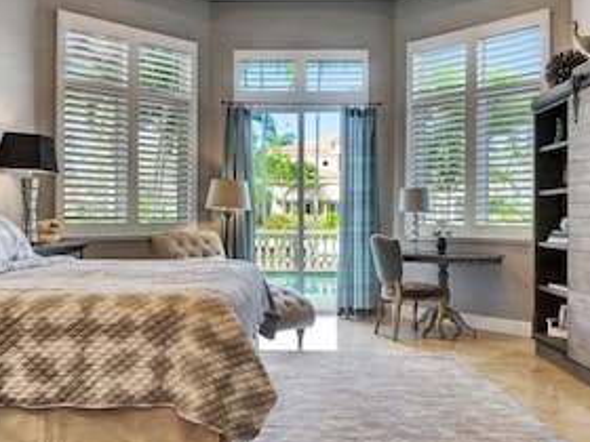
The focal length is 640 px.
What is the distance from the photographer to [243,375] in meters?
2.23

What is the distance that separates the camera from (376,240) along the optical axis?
5.61 metres

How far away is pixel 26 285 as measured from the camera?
2.58 meters

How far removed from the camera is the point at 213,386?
2201 millimetres

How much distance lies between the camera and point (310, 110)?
6870mm

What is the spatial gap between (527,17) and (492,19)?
0.37m

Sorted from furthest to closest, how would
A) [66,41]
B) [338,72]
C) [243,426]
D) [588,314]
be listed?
[338,72] → [66,41] → [588,314] → [243,426]

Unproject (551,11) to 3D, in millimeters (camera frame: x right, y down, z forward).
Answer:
(2265, -1853, 5759)

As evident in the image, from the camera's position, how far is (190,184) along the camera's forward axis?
6662 millimetres

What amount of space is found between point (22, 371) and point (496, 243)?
4787 millimetres

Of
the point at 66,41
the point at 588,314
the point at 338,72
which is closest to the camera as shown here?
the point at 588,314

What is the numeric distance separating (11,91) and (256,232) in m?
2.82

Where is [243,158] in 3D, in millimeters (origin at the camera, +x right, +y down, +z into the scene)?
(-546, -647, 6749)

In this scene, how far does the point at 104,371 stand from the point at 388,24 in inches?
220

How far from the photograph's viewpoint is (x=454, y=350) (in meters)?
5.18

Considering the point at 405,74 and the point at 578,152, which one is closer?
the point at 578,152

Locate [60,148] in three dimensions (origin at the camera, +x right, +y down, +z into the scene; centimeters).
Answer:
(-212, -65, 577)

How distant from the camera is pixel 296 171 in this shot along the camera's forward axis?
6957 millimetres

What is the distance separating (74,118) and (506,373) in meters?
4.25

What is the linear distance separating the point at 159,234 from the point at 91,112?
1336 mm

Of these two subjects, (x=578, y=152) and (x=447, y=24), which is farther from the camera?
(x=447, y=24)

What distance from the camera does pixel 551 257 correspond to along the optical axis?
16.8 ft
